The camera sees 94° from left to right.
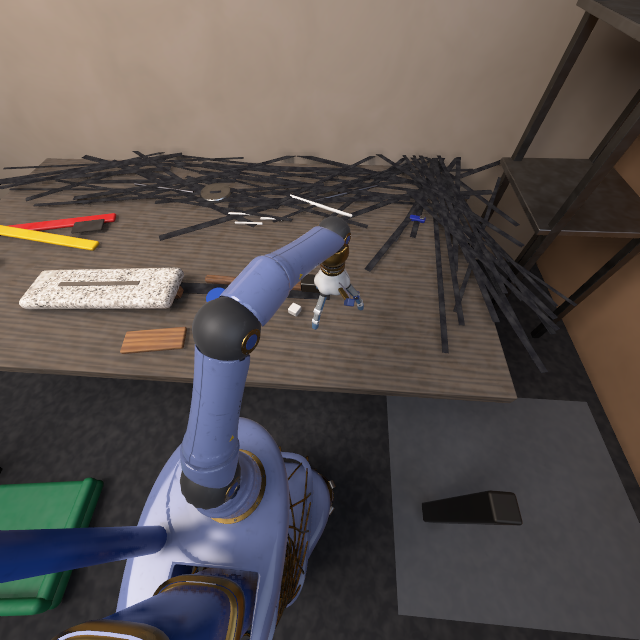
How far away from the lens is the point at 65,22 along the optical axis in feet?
4.50

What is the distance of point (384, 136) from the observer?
1.68 metres

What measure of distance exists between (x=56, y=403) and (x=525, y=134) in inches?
117.38

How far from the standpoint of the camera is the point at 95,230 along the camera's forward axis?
142.1 centimetres

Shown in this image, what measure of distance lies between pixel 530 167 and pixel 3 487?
124.34 inches

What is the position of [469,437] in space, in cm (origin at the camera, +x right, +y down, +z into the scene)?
(81.7, 64.2, 162.0)

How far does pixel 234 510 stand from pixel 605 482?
1881 mm

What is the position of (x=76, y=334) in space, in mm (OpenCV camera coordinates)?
(-916, 55, 1116)

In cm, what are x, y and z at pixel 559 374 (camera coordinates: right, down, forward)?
(146.8, 33.4, 181.8)

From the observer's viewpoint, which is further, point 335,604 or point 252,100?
point 252,100

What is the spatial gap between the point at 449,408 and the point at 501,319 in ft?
2.62

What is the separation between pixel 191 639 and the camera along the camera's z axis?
0.39 metres

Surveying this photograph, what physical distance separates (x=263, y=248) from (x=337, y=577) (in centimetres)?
150.2

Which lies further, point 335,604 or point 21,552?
point 335,604

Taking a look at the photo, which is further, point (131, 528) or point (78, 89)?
point (78, 89)

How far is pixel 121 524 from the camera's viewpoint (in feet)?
4.69

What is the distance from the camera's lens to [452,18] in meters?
1.27

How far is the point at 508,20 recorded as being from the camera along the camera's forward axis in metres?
1.26

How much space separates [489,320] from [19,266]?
6.577 ft

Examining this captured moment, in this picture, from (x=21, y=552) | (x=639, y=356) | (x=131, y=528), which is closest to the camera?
(x=21, y=552)

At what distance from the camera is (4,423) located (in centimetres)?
171.1

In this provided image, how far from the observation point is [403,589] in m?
1.28

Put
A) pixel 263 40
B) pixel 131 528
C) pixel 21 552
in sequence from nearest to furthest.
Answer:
pixel 21 552 → pixel 131 528 → pixel 263 40
